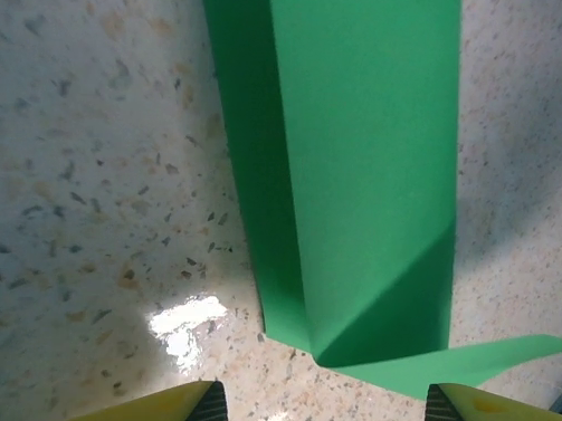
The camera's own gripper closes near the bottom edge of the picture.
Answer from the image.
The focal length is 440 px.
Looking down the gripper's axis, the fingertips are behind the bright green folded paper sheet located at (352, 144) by 1.5 inches.
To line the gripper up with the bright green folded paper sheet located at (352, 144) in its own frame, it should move 0.2 inches to the right and 1.8 inches up.
